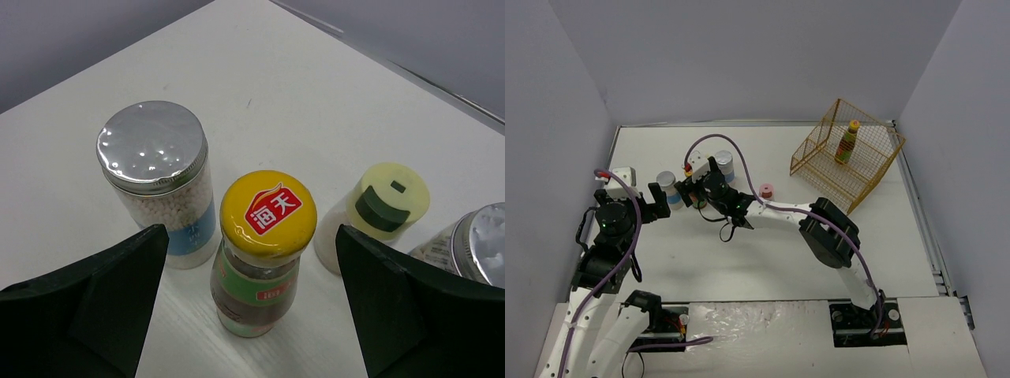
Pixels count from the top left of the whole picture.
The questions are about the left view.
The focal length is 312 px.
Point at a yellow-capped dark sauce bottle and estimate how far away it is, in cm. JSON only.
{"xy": [265, 252], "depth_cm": 9.7}
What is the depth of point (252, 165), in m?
0.335
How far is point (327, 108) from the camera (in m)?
0.384
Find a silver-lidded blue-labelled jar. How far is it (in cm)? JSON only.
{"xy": [158, 177], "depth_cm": 15.2}
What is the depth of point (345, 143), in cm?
35.8
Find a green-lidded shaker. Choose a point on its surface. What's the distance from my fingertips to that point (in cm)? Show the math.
Where the fingertips would meet: pixel (249, 231), depth: about 14.9 cm
Green-lidded shaker: pixel (378, 208), depth: about 19.9 cm
Ahead = object depth - fingertip depth = 19.9 - 14.9 = 5.0 cm
Right of the fingertips: about 8.3 cm
Down from the fingertips: about -0.8 cm
Total distance = sqrt(ahead^2 + right^2 + down^2) = sqrt(5.0^2 + 8.3^2 + (-0.8)^2) = 9.7 cm
